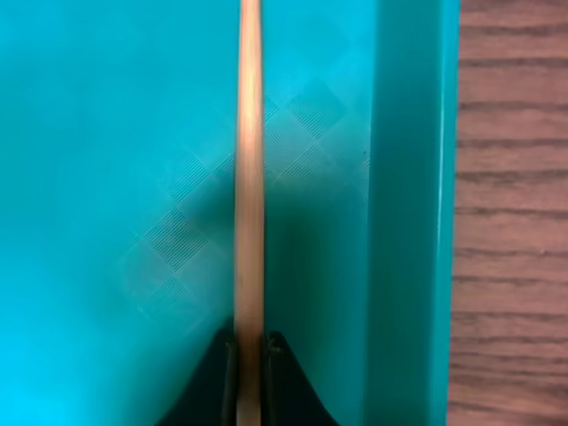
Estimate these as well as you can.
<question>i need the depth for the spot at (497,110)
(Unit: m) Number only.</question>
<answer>0.107</answer>
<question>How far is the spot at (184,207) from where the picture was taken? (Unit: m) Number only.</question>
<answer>0.099</answer>
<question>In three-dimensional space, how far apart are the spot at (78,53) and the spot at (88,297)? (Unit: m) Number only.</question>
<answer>0.066</answer>
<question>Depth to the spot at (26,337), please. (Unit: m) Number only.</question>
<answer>0.096</answer>
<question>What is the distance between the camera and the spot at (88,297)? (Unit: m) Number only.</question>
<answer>0.097</answer>
